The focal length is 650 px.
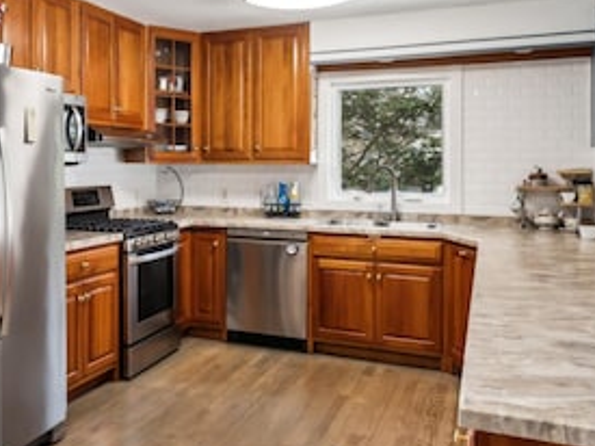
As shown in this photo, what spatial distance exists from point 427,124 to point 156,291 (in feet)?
7.68

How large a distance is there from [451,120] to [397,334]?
1.60 meters

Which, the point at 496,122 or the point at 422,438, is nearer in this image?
the point at 422,438

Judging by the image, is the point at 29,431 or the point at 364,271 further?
the point at 364,271

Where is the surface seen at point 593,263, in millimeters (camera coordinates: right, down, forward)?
(1226, 157, 3099)

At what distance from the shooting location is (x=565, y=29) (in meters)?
4.40

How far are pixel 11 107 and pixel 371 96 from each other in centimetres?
313

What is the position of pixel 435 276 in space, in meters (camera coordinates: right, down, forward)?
(0.83, 0.32, 4.37)

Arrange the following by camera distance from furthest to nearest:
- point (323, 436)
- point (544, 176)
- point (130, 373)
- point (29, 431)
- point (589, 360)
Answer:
point (544, 176) > point (130, 373) > point (323, 436) > point (29, 431) > point (589, 360)

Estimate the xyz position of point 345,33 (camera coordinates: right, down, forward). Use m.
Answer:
(0.32, -1.37, 4.76)

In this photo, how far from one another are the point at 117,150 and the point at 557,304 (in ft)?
11.6

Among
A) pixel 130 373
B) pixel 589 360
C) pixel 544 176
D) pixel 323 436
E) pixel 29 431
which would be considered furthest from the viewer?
pixel 544 176

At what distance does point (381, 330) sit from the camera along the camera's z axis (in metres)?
4.48

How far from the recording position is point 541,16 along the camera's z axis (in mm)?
4435

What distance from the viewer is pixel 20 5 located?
3.30 m

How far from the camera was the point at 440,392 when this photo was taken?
402 centimetres

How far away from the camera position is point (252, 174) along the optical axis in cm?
535

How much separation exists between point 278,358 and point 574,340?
2983 mm

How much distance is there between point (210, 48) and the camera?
502 cm

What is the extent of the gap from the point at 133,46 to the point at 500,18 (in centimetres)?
247

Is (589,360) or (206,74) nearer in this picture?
(589,360)

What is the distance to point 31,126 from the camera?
2.71 metres

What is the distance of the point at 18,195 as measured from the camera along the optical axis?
2.66 metres
